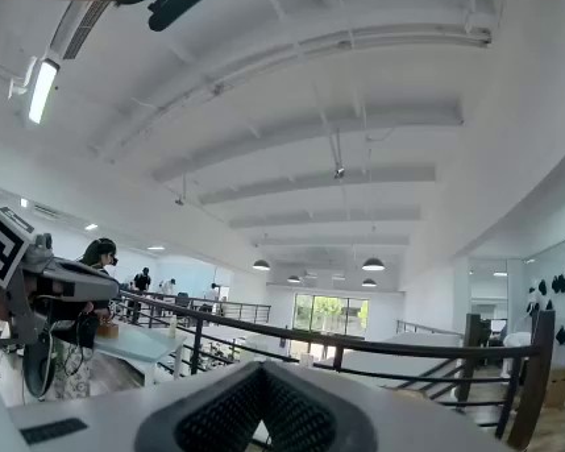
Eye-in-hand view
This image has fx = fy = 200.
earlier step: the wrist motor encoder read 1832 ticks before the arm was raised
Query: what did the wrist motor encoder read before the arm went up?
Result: it read 1832 ticks.
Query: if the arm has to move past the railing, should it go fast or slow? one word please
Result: slow
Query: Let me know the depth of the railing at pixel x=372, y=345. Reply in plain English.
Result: The camera is 1.18 m from the railing at pixel x=372, y=345.
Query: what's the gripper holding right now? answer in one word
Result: nothing
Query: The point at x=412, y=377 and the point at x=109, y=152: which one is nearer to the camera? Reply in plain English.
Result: It's the point at x=412, y=377.
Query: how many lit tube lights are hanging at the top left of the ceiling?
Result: just one
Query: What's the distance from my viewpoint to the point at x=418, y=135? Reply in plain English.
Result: Around 2.67 m.
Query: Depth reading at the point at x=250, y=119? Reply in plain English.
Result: Roughly 2.77 m.
